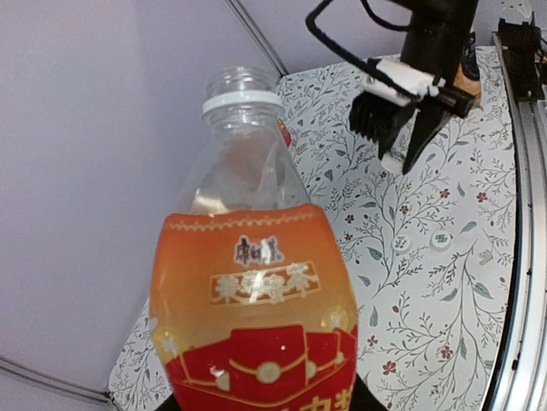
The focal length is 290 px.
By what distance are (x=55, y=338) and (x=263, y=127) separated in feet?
2.339

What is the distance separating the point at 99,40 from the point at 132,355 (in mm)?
746

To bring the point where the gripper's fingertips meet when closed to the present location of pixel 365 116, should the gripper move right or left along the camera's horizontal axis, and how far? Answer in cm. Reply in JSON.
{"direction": "right", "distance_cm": 6.4}

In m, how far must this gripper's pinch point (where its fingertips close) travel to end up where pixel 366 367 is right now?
0.318

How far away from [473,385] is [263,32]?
3.545 ft

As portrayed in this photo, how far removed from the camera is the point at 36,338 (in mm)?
454

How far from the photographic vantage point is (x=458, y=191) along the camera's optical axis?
39.9 cm

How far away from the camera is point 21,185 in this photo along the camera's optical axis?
0.444m

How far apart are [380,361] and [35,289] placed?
2.180 feet

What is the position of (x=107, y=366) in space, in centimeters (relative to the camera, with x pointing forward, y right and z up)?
(58.2, -41.6, -41.7)

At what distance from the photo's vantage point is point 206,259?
61mm

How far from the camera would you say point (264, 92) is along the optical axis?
0.309ft

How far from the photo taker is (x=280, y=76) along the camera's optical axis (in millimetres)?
1024

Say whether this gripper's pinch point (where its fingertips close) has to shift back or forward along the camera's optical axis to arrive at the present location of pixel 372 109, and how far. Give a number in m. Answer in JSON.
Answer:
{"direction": "forward", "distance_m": 0.087}

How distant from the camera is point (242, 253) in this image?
2.43 inches

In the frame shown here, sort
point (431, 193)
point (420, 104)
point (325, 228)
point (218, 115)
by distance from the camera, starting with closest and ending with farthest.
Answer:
point (325, 228)
point (218, 115)
point (420, 104)
point (431, 193)

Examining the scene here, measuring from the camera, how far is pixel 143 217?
2.197 feet

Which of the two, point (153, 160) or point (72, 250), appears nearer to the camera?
point (72, 250)

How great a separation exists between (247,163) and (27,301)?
67.0cm

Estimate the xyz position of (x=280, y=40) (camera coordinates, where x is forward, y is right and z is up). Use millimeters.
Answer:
(910, 35, 560)

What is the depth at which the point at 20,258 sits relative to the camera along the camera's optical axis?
0.443 m

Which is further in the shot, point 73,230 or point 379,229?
point 73,230

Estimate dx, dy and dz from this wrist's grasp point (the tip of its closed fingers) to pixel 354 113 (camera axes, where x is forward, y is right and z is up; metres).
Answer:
(0.098, 0.058, 0.113)

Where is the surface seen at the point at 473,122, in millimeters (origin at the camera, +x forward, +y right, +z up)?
(448, 386, 151)

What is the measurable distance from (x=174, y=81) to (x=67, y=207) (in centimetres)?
42.0

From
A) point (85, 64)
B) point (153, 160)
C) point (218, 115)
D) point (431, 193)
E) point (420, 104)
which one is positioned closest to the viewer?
point (218, 115)
